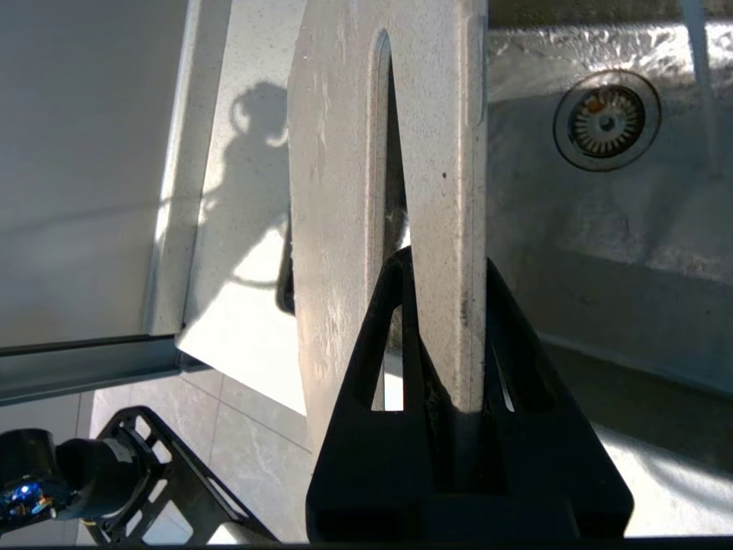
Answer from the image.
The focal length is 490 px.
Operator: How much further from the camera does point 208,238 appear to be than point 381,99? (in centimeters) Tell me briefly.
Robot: Just about 49.0 cm.
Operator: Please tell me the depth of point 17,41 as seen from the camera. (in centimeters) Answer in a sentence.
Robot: The camera is 48.8 cm from point 17,41.
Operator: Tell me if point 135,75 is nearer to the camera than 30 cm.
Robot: No
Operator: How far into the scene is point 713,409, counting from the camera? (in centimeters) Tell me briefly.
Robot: About 45.9 cm.
